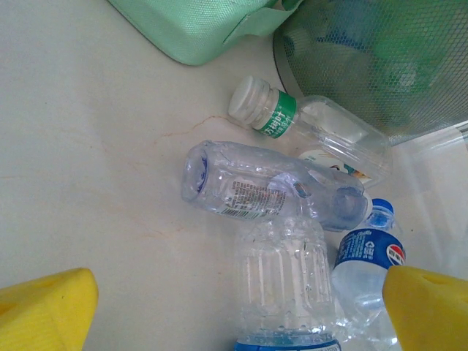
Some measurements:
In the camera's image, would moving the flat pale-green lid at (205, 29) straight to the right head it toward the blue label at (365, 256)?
yes
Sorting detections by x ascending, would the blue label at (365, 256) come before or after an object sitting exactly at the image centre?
after
